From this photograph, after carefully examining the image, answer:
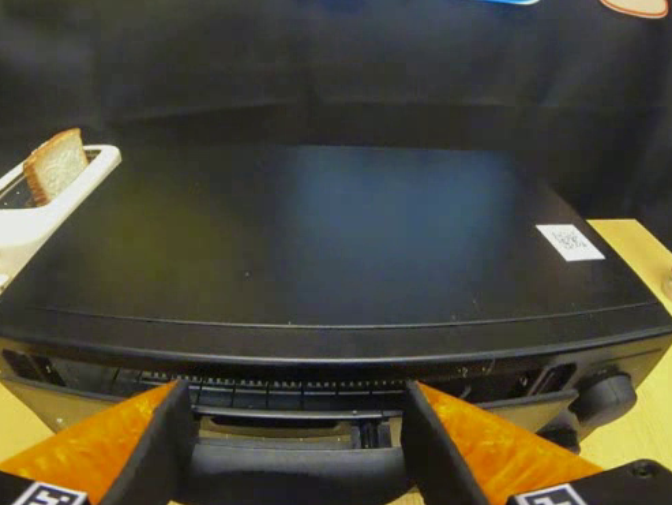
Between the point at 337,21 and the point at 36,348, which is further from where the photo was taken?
the point at 337,21

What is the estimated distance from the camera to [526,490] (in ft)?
0.257

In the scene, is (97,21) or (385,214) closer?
(385,214)

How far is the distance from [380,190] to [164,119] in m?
0.404

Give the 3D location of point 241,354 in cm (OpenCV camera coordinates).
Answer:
(-3.2, 4.1, 14.9)

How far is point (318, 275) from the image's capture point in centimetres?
19.1

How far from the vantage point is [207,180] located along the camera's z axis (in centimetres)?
27.1

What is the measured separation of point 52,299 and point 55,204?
166 mm

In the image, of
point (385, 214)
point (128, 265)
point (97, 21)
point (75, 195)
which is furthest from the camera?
point (97, 21)

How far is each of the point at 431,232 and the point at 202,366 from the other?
0.446 feet

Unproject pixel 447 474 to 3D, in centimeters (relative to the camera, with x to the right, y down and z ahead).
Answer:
(2.9, 6.6, 9.6)

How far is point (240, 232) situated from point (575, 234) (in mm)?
186

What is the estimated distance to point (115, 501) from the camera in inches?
2.79

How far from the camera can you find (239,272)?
191 millimetres

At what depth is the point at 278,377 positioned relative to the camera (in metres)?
0.149

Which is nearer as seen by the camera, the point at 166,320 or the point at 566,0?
the point at 166,320

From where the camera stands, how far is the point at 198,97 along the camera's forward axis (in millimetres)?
520

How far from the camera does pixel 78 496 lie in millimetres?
65

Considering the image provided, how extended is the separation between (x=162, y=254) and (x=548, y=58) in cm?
59.1

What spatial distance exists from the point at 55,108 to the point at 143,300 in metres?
0.523

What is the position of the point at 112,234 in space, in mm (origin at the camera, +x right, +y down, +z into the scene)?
(-119, -9, 213)

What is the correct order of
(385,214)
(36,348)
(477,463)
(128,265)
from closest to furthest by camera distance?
(477,463) → (36,348) → (128,265) → (385,214)

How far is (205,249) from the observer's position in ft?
0.673
